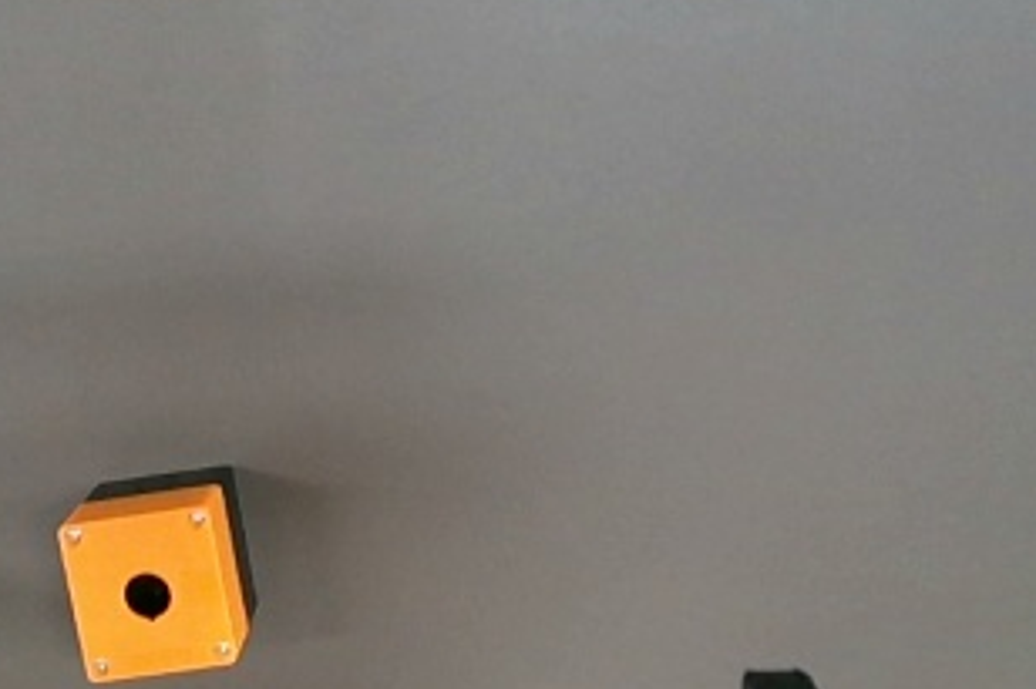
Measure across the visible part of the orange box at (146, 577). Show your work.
Real size ≈ 8.3 cm
Edge pixels: (67, 591), (246, 561)
Size in pixels = sqrt((246 - 67)^2 + (591 - 561)^2) = 181 px
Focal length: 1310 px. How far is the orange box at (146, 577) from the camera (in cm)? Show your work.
Distance = focal length * real size / size in pixels = 1310 * 8.3 / 181 = 60.1 cm
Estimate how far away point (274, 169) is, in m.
0.64
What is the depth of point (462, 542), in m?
0.66
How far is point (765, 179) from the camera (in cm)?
63.4
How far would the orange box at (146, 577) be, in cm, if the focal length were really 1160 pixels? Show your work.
Distance = focal length * real size / size in pixels = 1160 * 8.3 / 181 = 53.2 cm
